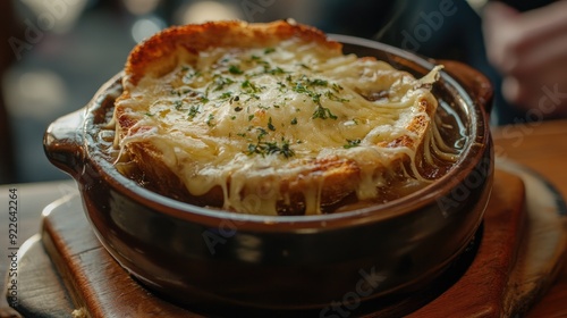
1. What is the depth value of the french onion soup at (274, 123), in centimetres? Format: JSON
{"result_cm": 34.4}
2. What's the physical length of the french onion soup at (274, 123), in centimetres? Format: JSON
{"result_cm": 12.0}
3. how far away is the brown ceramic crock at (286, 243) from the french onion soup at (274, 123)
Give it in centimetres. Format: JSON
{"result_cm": 5.8}
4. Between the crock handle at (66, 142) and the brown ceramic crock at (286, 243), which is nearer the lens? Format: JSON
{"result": "brown ceramic crock"}
